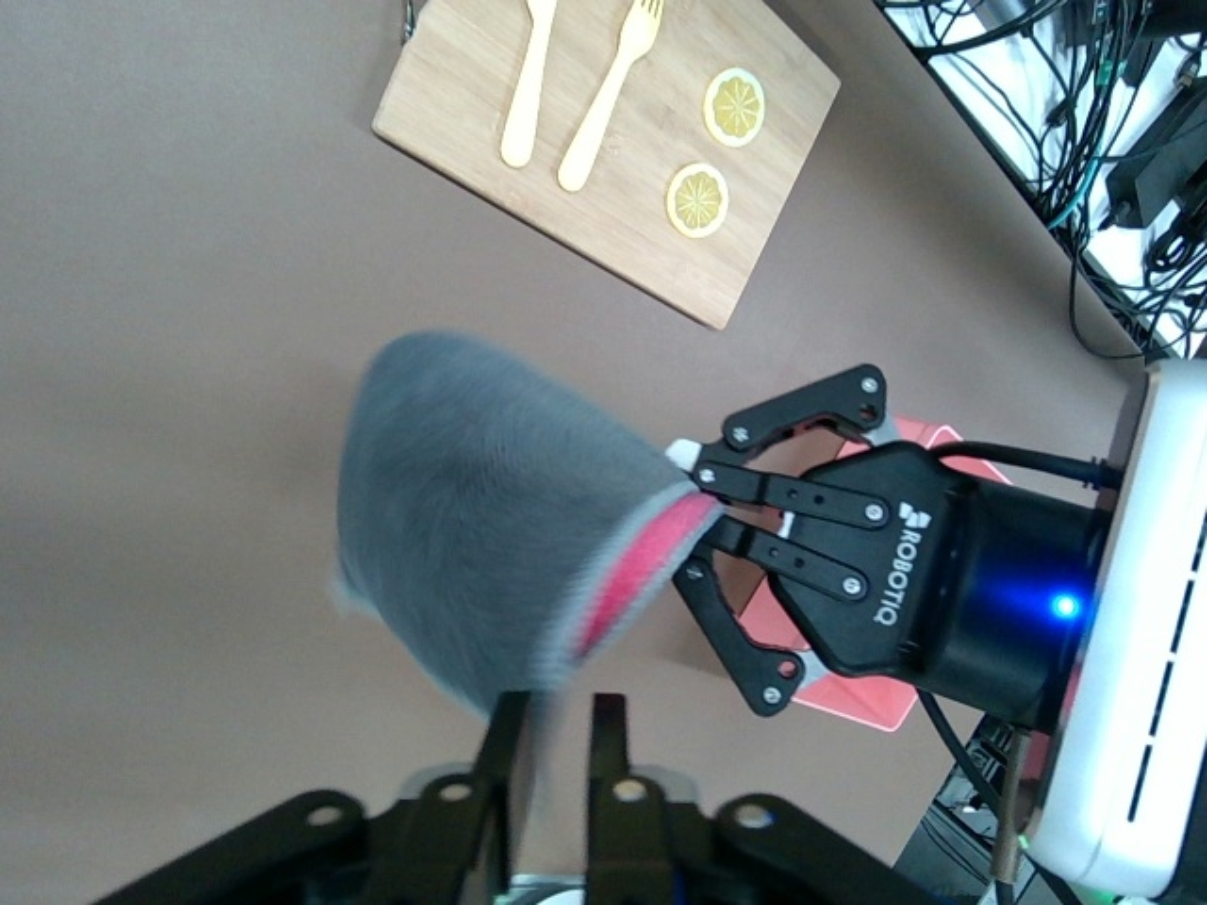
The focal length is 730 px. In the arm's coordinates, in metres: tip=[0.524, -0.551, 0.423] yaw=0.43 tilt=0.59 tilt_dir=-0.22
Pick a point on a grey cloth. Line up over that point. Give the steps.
Grey cloth: pixel (496, 494)
Spot straight below the gripper: (303, 329)
Error right in the image ≈ 0.004 m
Error up in the image ≈ 0.042 m (measured in the arm's xy plane; from this camera angle, the point appears below the landing spot)
Image right, in the arm's axes = (cos(yaw), sin(yaw)) = (cos(0.43), sin(0.43)) = (0.909, 0.417)
Image up, in the arm's axes = (-sin(yaw), cos(yaw)) = (-0.417, 0.909)
Move = error right · image right + error up · image up = 0.004 · (0.909, 0.417) + 0.042 · (-0.417, 0.909) = (-0.014, 0.040) m
Target = tip + move = (0.524, -0.551) + (-0.014, 0.040) = (0.510, -0.511) m
Distance to move = √((-0.014)² + 0.040²) = 0.042 m
Lined up before the move (within 0.02 m)? 0.042 ≥ 0.02, so no
